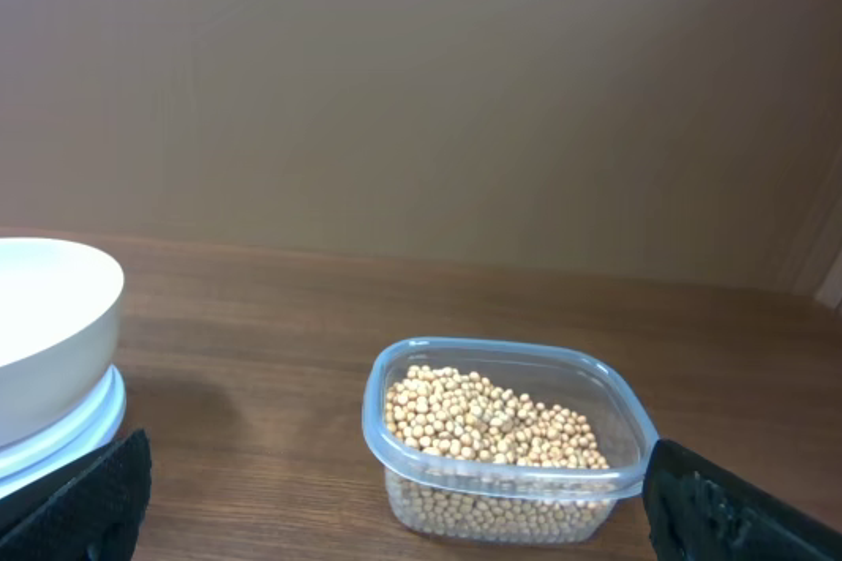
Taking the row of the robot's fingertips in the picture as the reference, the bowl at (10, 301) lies above it.
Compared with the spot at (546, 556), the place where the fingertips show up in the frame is higher.
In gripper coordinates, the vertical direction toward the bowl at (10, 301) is down.
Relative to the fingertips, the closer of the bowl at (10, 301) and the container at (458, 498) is the container.
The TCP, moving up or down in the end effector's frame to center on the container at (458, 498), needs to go 0.142 m down.
